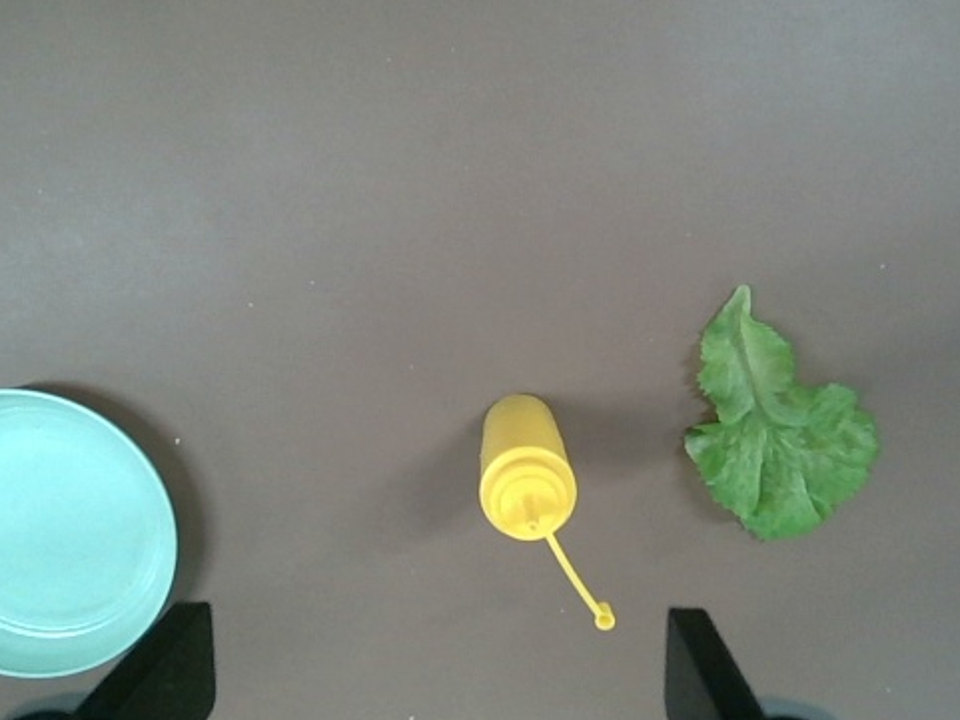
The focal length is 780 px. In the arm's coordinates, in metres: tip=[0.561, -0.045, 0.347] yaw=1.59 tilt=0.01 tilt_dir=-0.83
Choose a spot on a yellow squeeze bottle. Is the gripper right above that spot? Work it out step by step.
Yellow squeeze bottle: at (525, 475)
Spot straight below the gripper: (479, 371)
Error right in the image ≈ 0.024 m
Error up in the image ≈ -0.027 m
Image right, in the arm's axes = (cos(yaw), sin(yaw)) = (cos(1.59), sin(1.59)) = (-0.019, 1.000)
Image up, in the arm's axes = (-sin(yaw), cos(yaw)) = (-1.000, -0.019)
Move = error right × image right + error up × image up = 0.024 × (-0.019, 1.000) + (-0.027) × (-1.000, -0.019) = (0.027, 0.025) m
Target = tip + move = (0.561, -0.045) + (0.027, 0.025) = (0.588, -0.020) m
Length of the move = √(0.027² + 0.025²) = 0.037 m
Lined up (within 0.02 m)? 0.037 ≥ 0.02, so no
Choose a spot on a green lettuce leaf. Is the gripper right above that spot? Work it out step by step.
Green lettuce leaf: at (787, 451)
Spot straight below the gripper: (479, 371)
Error right in the image ≈ 0.205 m
Error up in the image ≈ -0.056 m
Image right, in the arm's axes = (cos(yaw), sin(yaw)) = (cos(1.59), sin(1.59)) = (-0.019, 1.000)
Image up, in the arm's axes = (-sin(yaw), cos(yaw)) = (-1.000, -0.019)
Move = error right × image right + error up × image up = 0.205 × (-0.019, 1.000) + (-0.056) × (-1.000, -0.019) = (0.052, 0.206) m
Target = tip + move = (0.561, -0.045) + (0.052, 0.206) = (0.613, 0.161) m
Length of the move = √(0.052² + 0.206²) = 0.212 m
Lined up (within 0.02 m)? 0.212 ≥ 0.02, so no
